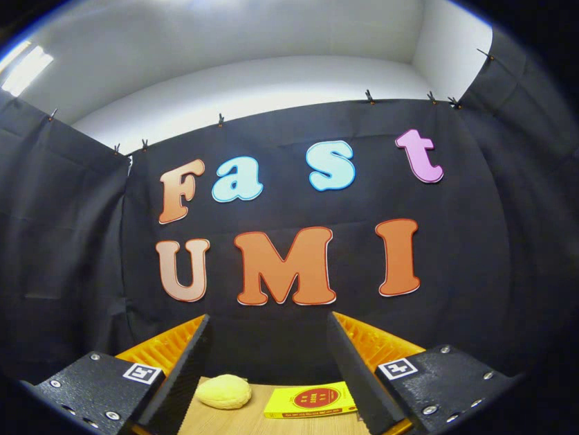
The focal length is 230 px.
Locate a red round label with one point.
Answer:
[310, 400]

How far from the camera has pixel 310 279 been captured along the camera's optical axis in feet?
2.444

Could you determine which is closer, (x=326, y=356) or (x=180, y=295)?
(x=326, y=356)

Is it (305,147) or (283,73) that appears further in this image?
(283,73)

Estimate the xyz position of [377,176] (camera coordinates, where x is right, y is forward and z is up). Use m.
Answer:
(0.340, 0.818, 0.178)

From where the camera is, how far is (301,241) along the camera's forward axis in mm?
792

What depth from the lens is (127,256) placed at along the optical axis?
929 millimetres

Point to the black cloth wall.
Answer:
(46, 256)

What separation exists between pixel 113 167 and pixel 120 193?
18.6cm

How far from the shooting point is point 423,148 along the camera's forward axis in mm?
820

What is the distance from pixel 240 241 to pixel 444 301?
81.9 cm

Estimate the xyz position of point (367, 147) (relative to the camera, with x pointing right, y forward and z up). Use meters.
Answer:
(0.328, 0.863, 0.328)

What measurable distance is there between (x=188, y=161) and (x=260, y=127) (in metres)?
0.406

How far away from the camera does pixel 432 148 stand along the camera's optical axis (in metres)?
0.813

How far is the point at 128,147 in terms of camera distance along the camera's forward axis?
1.354 meters

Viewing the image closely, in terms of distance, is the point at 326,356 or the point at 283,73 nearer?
the point at 326,356

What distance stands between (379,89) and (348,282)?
1.538 m

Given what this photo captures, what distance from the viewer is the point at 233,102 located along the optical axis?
1365mm

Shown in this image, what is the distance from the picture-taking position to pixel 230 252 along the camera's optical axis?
83.3 cm
